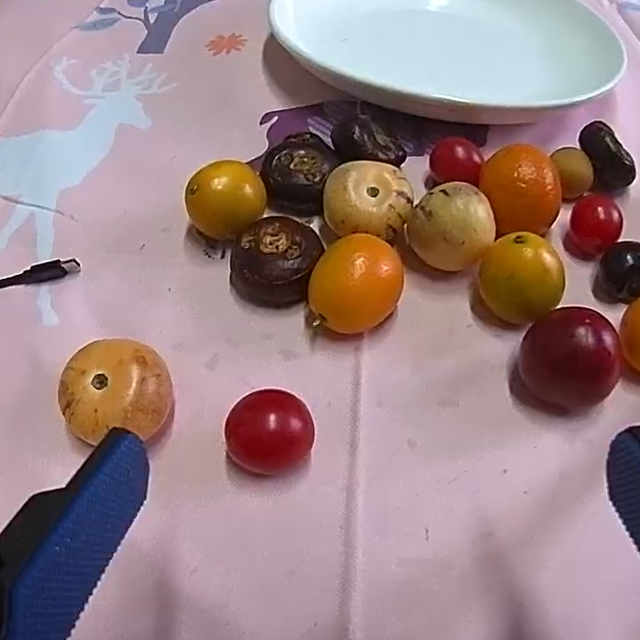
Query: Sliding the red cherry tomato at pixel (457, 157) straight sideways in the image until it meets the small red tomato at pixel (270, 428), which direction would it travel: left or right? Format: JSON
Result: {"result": "left"}
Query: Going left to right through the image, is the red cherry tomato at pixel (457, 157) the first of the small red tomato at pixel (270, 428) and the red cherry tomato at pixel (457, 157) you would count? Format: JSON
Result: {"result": "no"}
